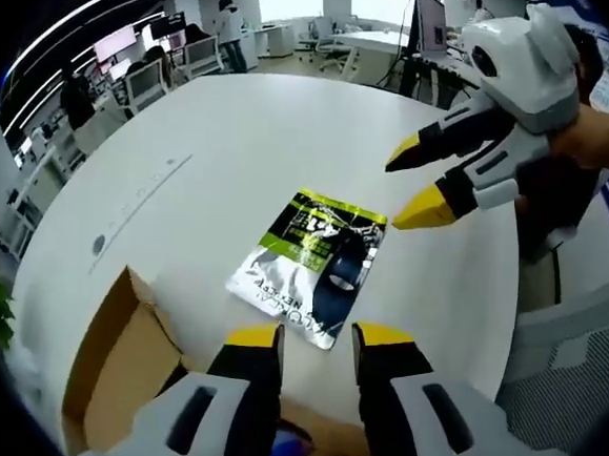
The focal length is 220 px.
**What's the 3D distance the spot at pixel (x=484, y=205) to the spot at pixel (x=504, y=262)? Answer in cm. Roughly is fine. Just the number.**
20

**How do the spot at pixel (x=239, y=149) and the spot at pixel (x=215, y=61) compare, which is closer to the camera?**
spot at pixel (x=239, y=149)

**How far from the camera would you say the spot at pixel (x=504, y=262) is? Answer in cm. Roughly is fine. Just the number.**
20

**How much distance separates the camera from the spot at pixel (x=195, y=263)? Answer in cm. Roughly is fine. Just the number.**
24

